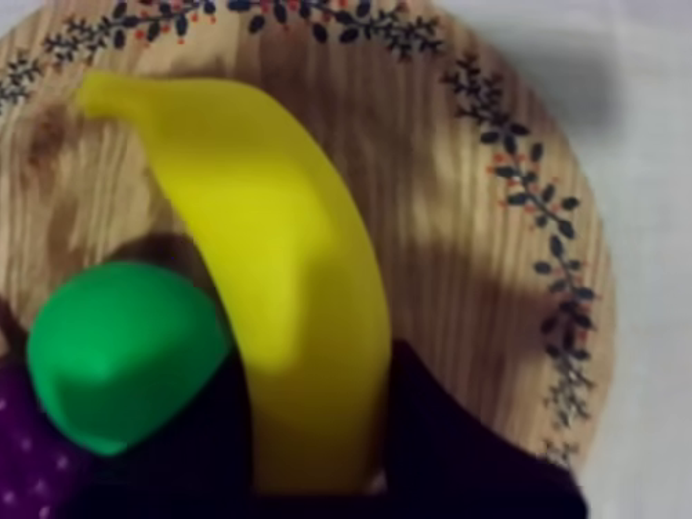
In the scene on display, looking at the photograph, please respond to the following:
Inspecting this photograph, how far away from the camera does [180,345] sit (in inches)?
5.54

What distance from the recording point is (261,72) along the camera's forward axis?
181mm

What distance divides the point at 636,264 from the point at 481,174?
0.266 feet

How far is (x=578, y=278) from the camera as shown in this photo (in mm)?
188

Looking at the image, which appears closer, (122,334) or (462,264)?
(122,334)

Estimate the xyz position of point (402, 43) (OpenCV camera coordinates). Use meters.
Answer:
(0.020, -0.077, 0.180)

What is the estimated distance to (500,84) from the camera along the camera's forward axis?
181mm

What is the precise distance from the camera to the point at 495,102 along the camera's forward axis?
18.2 cm

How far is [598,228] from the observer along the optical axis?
186mm

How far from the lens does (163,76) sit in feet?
0.586

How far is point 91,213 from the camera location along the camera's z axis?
18.6 cm

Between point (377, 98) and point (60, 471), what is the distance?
168 mm

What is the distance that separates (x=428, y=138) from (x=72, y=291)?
12.8cm

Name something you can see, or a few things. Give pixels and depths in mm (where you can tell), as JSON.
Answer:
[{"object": "banana", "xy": [276, 276]}, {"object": "pear", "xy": [118, 352], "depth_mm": 136}, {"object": "board", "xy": [511, 276], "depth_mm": 190}]

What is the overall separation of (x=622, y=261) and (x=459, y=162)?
0.083 metres

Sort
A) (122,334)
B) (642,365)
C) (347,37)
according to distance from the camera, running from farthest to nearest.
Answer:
1. (642,365)
2. (347,37)
3. (122,334)

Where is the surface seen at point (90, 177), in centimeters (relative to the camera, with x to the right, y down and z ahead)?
(-9.6, -3.1, 18.4)

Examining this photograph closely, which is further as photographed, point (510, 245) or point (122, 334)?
point (510, 245)
